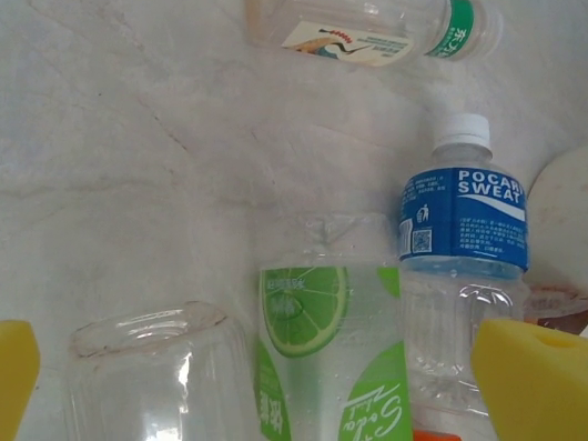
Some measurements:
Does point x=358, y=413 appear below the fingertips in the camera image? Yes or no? Yes.
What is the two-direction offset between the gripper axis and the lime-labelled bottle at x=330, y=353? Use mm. It's 30 mm right and 65 mm down.
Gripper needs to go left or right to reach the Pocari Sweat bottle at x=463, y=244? I'd say right.
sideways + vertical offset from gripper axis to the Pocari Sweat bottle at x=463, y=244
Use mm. The gripper should go 102 mm right and 49 mm down.
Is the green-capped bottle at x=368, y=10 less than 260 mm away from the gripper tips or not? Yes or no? yes
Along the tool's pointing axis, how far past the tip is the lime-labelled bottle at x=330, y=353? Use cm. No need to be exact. The lime-labelled bottle at x=330, y=353 is 6 cm ahead.
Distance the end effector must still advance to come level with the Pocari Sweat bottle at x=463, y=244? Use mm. Close to 106 mm.
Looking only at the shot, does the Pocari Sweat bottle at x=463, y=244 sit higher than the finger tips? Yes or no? Yes.
